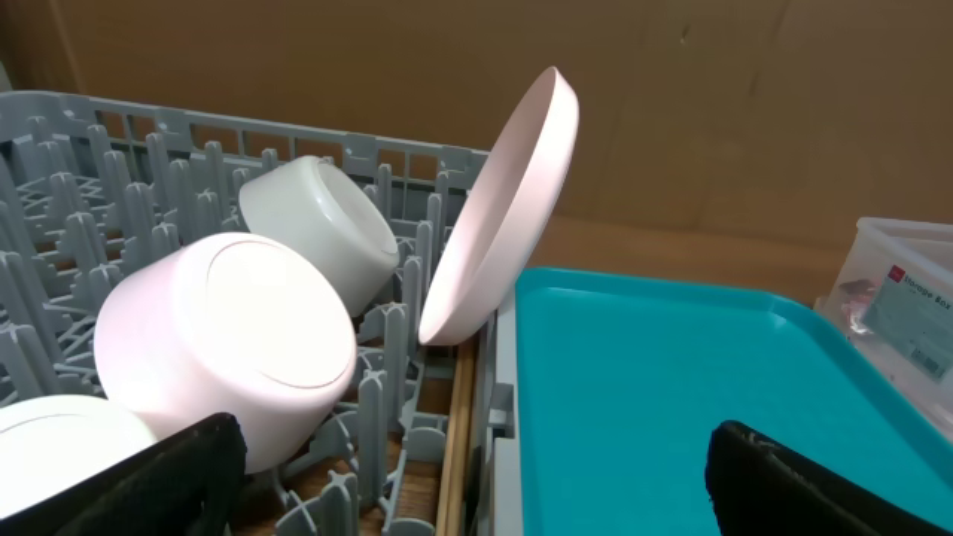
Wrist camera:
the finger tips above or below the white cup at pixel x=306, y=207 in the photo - below
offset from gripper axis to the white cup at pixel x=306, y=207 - 102 millimetres to the left, then 21 millimetres down
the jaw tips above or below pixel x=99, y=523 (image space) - above
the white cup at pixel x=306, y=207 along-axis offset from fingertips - 203 millimetres
